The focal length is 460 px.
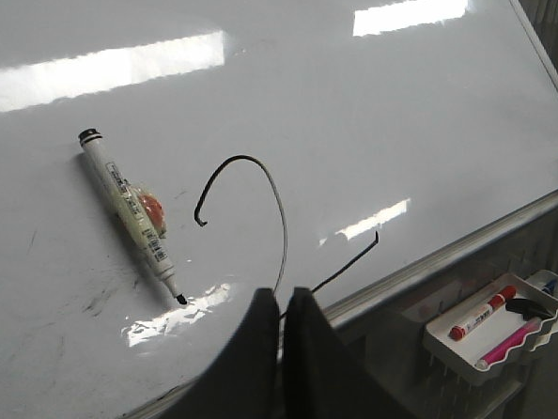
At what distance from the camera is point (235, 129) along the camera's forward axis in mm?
390

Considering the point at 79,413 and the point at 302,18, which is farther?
the point at 302,18

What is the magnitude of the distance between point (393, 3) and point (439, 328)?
15.53 inches

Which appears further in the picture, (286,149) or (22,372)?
(286,149)

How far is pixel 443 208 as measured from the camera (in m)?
0.48

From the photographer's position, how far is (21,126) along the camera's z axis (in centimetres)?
31.4

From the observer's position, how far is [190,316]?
1.104 feet

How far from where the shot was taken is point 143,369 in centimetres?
31.4

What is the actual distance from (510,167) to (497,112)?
7.2 cm

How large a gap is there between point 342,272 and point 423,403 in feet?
1.16

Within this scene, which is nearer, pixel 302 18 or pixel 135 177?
pixel 135 177

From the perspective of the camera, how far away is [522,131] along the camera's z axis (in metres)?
0.59

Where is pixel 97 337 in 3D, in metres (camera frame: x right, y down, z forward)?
(-0.117, 0.082, 0.306)

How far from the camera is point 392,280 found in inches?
16.84

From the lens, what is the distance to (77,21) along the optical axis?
349 millimetres

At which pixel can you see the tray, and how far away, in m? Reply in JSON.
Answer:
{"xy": [493, 326], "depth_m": 0.607}

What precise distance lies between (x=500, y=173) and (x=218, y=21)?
1.198 ft

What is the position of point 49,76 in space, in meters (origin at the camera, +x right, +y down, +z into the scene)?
(-0.163, -0.095, 0.330)
